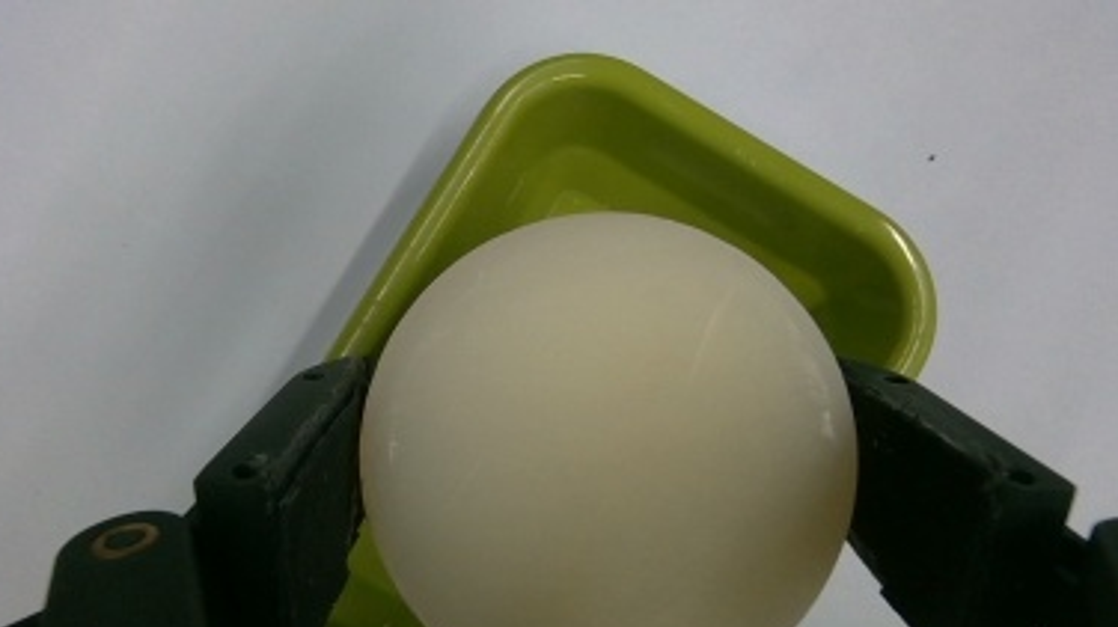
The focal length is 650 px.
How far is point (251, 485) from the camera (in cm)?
6.4
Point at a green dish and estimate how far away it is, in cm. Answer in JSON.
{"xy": [587, 141], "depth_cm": 13.3}
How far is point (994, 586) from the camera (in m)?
0.068
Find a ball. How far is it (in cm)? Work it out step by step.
Pixel: (611, 444)
Edges: (361, 460), (854, 460)
Size in pixels = 854 - 361 = 493 px
True size ≈ 6.3 cm
Depth = focal length · true size / size in pixels = 650 · 6.3 / 493 = 8.3 cm
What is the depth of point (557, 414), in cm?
7.8
